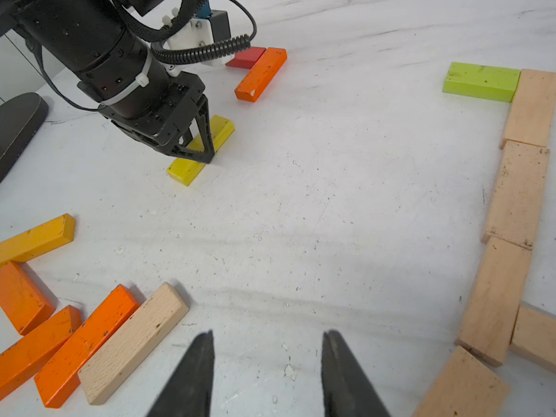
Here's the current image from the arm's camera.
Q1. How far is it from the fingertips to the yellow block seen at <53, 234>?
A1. ~33.6 cm

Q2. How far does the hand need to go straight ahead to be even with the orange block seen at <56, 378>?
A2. ~8.9 cm

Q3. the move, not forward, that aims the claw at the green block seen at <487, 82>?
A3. right: 21.1 cm, up: 2.1 cm

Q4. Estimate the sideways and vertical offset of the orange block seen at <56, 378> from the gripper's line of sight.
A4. left: 16.7 cm, down: 16.2 cm

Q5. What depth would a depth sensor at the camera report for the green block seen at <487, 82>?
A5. ~30.5 cm

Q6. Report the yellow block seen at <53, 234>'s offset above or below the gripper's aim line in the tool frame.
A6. down: 12.3 cm

